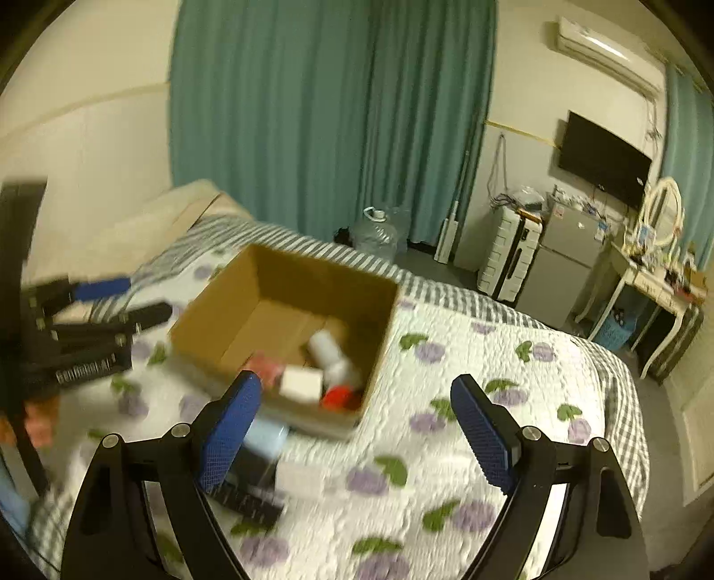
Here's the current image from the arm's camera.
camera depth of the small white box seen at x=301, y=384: 12.1 in
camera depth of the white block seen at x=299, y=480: 9.8 in
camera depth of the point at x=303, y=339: 15.6 in
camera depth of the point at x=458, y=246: 81.5 in
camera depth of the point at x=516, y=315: 18.2 in
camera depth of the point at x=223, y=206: 29.2 in
